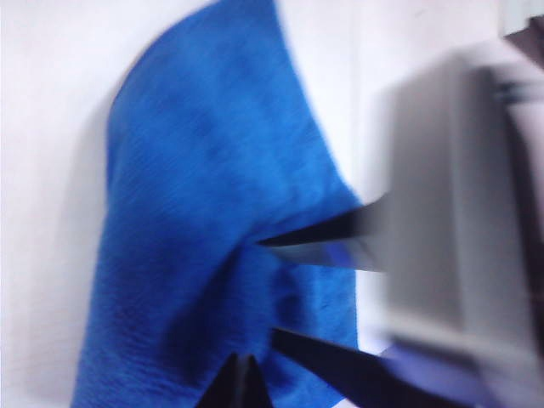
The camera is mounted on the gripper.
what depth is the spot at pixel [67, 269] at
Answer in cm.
15.3 centimeters

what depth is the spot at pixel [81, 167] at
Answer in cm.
15.4 centimeters

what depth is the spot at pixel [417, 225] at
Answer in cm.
7.6 centimeters

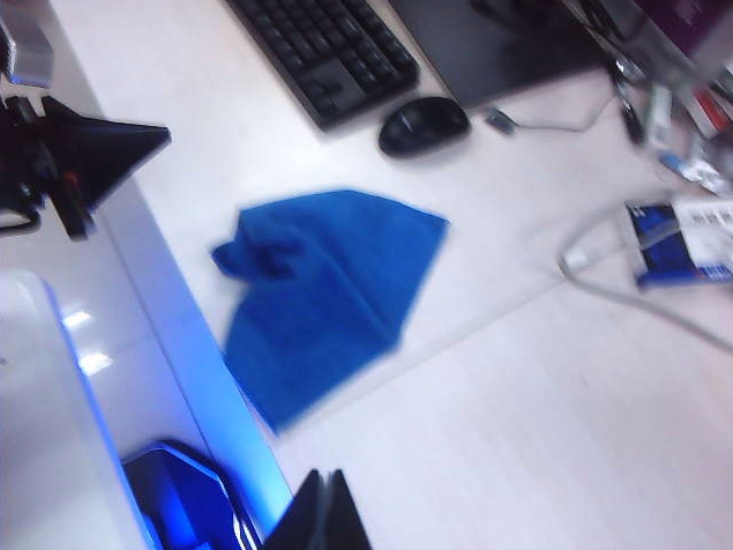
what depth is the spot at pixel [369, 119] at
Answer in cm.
61.7 centimeters

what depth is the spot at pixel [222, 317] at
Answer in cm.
51.3 centimeters

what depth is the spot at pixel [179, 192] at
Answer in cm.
56.2 centimeters

